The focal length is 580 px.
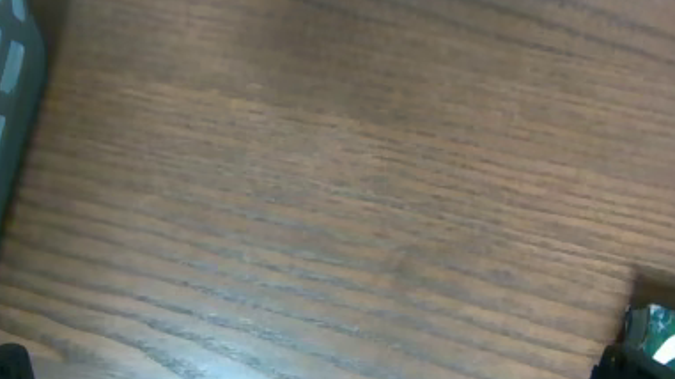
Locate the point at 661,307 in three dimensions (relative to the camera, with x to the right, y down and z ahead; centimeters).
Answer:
(14.9, 5.4, 27.3)

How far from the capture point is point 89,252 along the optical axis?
27.8cm

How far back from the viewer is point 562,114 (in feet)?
0.94

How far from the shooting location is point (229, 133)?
28.2 cm

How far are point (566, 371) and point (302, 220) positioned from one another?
146 mm

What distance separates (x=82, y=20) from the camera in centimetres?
28.2

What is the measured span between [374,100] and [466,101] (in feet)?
0.15

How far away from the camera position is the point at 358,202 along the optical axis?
0.929 feet

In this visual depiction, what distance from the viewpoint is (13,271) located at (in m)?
0.28

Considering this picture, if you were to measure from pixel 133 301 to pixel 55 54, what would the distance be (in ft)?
0.43

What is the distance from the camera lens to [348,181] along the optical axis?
283 millimetres

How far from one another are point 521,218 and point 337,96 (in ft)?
0.35

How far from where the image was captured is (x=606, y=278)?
0.29 metres

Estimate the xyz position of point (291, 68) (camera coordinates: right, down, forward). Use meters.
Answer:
(-0.023, -0.061, 0.285)

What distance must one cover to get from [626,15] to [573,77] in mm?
42

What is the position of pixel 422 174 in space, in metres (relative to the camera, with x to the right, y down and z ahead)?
(0.041, -0.008, 0.285)

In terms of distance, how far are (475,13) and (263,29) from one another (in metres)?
0.11

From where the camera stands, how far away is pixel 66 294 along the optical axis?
0.28 m
